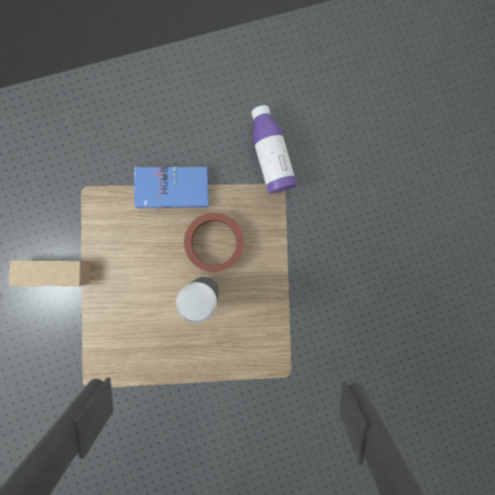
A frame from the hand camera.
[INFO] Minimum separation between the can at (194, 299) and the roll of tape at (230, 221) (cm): 1.1
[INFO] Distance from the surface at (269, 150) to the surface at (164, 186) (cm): 18.4
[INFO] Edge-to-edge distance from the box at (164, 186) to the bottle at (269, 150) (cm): 8.9
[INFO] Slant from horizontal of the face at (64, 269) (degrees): 0
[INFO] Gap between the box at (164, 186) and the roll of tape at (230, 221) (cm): 1.3
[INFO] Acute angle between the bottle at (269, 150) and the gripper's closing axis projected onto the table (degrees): 74
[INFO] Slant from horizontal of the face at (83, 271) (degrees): 88
